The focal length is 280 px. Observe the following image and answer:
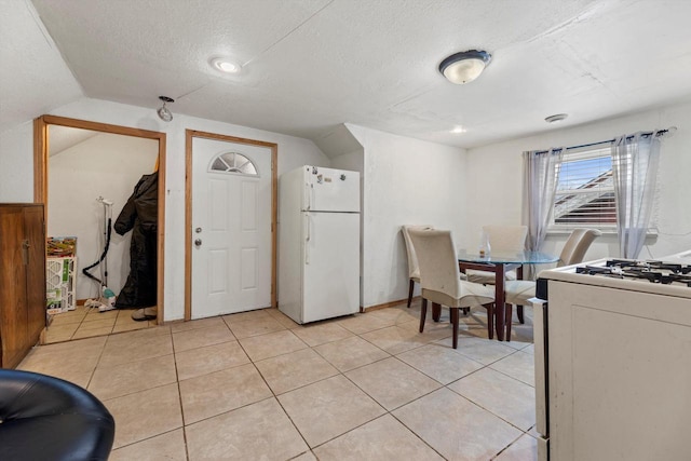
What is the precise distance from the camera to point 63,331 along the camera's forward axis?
8.96 feet

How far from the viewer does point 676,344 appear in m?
0.80

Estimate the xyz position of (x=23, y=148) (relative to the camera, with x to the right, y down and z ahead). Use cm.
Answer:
(-270, -69, 237)

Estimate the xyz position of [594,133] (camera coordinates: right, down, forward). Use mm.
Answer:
(2874, -1122, 3260)

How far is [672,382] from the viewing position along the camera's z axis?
2.66ft

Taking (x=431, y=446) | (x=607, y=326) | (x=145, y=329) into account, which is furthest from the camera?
(x=145, y=329)

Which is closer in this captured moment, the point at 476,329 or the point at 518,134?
the point at 476,329

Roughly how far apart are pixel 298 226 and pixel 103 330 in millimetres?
2164

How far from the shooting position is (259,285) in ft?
11.6

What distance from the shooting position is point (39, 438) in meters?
0.64

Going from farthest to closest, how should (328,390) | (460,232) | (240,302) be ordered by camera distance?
(460,232), (240,302), (328,390)

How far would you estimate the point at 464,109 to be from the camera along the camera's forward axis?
2.89 m

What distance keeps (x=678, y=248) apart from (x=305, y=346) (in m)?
3.73

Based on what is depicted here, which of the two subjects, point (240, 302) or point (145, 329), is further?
point (240, 302)

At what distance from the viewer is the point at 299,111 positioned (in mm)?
2922

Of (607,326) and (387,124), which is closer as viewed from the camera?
(607,326)

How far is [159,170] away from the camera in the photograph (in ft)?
9.58

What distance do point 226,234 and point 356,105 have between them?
2051 mm

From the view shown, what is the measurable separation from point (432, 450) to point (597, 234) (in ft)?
8.12

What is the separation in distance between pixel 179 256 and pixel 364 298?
2123mm

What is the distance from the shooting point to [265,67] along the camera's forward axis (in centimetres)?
210

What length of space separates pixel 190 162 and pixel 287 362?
2326 mm

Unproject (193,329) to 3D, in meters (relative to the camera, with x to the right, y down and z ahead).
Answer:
(-1.53, 1.00, 2.85)
